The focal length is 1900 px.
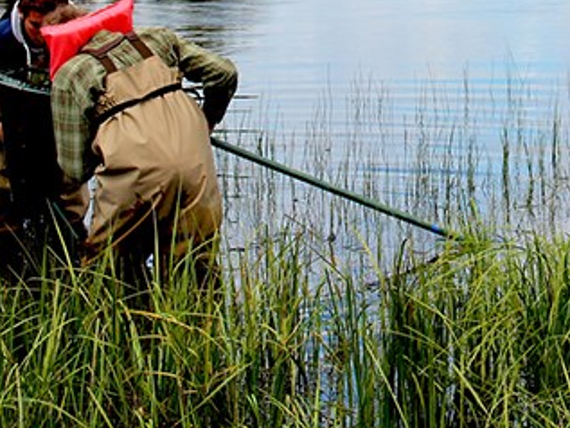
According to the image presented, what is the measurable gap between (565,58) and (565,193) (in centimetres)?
640

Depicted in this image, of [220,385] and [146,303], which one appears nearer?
[220,385]

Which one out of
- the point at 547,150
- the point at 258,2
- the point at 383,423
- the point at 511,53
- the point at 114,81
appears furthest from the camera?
the point at 258,2

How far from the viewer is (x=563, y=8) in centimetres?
2255

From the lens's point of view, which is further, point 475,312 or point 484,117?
point 484,117

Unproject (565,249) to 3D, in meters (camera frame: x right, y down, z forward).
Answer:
(0.95, 0.12, 6.41)

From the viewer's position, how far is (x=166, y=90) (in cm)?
771

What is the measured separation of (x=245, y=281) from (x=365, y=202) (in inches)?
79.2

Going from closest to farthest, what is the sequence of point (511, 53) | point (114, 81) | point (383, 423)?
point (383, 423) → point (114, 81) → point (511, 53)

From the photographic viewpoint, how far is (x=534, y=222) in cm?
1026

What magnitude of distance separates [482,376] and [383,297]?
0.54m

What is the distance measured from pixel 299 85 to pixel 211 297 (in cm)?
1021

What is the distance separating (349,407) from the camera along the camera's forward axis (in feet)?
21.4

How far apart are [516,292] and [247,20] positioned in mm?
16649

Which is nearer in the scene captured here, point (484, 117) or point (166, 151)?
point (166, 151)

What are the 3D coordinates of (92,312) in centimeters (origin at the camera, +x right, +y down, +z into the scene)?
(-65, 34, 665)

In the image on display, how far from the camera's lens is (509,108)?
1454cm

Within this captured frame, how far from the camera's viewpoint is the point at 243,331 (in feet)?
22.1

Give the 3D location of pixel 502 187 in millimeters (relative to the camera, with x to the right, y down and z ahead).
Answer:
(1307, -157, 11433)

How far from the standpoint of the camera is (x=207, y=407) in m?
6.63

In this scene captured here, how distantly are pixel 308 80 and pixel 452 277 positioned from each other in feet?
34.8

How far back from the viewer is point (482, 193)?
11394 mm

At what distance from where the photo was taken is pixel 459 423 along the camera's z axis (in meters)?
6.46
